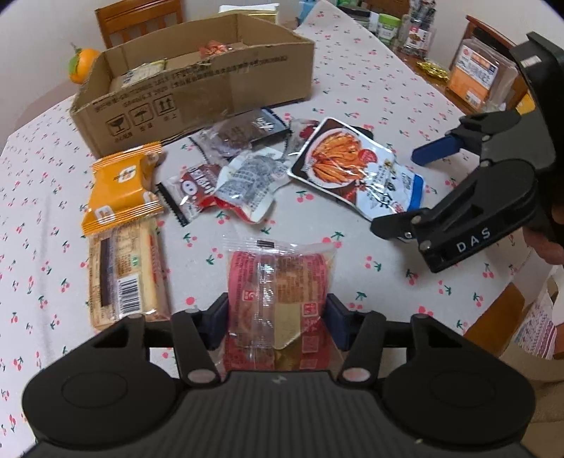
[INFO] the spot at pixel column 277, row 155 depth: 23 centimeters.
[INFO] range to the spot at pixel column 171, row 75: 18 centimeters.
[INFO] the spot at pixel column 415, row 78 distance to camera: 34 centimeters.
